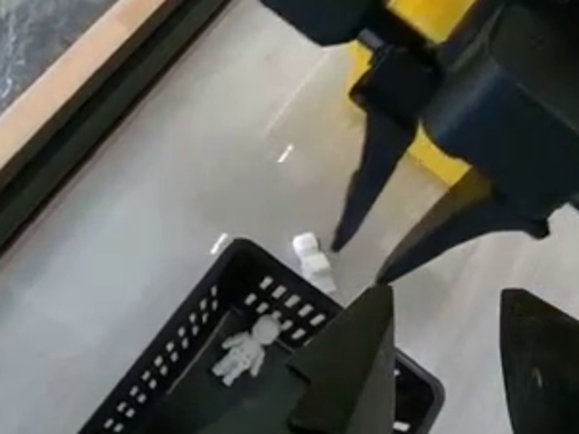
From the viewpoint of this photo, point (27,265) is 12 inches away.
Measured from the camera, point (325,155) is 13 inches away.
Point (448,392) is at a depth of 13 inches.
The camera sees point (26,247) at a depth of 12 inches.
